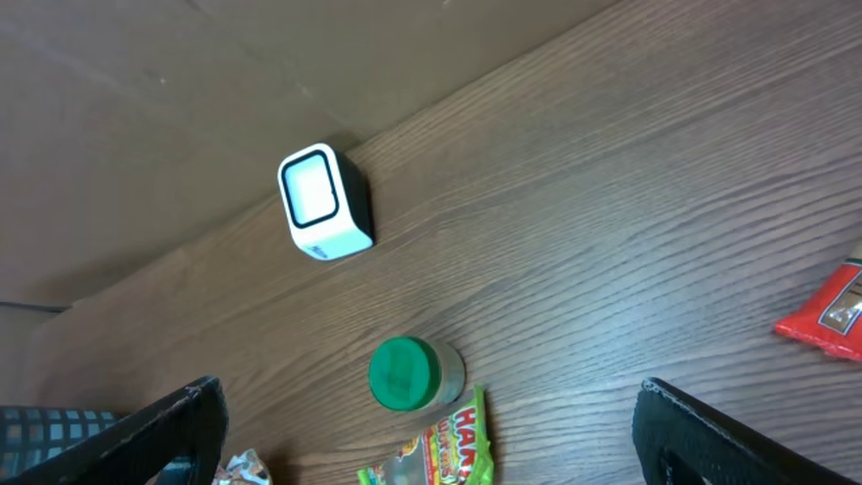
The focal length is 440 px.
Give the distance from the end effector fingertips to the long red pasta packet at [822, 325].
=> 35.6cm
